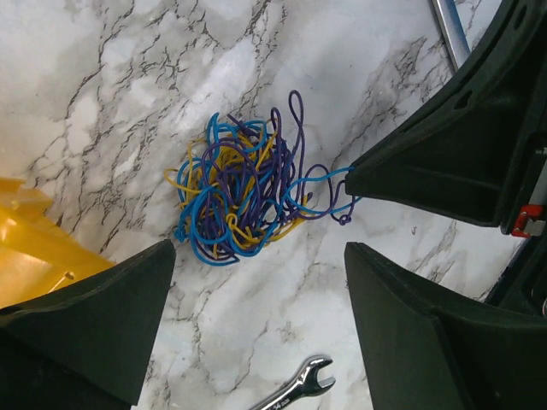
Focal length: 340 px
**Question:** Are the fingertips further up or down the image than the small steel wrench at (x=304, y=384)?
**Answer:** up

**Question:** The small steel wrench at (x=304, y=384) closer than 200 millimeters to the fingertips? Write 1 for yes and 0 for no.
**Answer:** 1

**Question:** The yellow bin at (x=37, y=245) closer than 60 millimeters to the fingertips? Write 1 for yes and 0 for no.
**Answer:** 0

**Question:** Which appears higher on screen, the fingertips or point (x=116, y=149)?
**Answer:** point (x=116, y=149)

